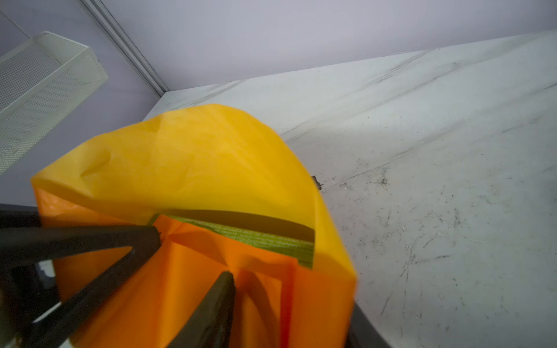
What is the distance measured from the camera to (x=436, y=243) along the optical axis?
0.623 ft

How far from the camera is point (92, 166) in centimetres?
10.5

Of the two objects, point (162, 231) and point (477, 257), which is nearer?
point (162, 231)

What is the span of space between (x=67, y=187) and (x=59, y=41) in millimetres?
463

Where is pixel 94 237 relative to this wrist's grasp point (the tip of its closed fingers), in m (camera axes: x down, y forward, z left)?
(-0.019, 0.003, 0.092)

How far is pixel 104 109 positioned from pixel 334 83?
22.88 inches

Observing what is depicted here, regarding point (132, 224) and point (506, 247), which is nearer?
point (132, 224)

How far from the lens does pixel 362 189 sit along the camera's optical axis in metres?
0.243

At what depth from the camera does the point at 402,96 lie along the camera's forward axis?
303 mm

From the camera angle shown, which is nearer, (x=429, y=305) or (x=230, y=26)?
(x=429, y=305)

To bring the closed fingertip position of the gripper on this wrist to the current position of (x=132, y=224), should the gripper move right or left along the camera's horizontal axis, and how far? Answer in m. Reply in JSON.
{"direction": "left", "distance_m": 0.091}

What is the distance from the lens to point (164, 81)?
24.57 inches

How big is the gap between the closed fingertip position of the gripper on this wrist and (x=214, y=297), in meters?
0.031

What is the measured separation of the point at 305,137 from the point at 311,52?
0.705 ft

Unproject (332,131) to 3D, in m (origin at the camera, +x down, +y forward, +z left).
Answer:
(-0.057, 0.311, -0.091)

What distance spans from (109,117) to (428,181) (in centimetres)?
70.7

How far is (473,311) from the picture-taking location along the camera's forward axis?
0.158 meters

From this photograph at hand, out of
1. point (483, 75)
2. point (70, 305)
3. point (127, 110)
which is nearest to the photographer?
point (70, 305)

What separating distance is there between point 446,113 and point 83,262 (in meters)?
0.388

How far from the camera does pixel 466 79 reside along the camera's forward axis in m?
0.282

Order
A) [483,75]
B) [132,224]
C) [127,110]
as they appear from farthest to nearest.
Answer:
[127,110] → [483,75] → [132,224]

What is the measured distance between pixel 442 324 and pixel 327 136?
230mm

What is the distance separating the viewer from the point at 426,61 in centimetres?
32.7

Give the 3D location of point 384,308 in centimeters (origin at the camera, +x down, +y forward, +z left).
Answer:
(11.7, 17.6, -9.9)

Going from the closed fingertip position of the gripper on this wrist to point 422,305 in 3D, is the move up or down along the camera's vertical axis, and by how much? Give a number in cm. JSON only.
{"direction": "down", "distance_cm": 5.9}

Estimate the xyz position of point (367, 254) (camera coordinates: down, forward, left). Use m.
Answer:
(0.082, 0.204, -0.096)

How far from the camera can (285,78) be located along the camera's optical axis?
43.9cm
